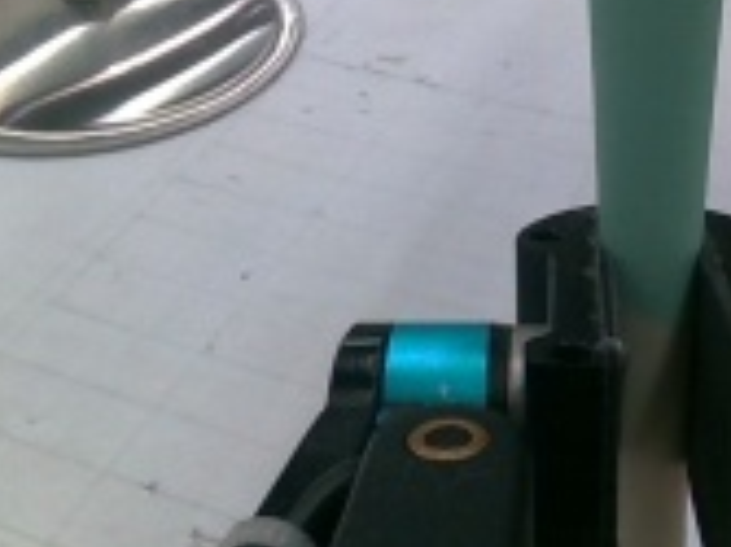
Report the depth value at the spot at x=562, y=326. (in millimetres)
The spot at x=562, y=326 appears at a camera distance of 76 millimetres.

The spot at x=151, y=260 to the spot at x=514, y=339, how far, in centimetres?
A straight line from the spot at x=151, y=260 to the spot at x=514, y=339 would be 22 centimetres long.

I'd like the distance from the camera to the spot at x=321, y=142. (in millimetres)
The spot at x=321, y=142 sits 324 millimetres from the camera.

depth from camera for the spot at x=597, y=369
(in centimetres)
Looking through the camera, the spot at x=597, y=369 is about 7 centimetres away.

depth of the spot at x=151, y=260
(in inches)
The range from the camera to the spot at x=151, y=260 is 11 inches.

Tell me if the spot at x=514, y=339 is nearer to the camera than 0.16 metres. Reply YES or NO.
YES.

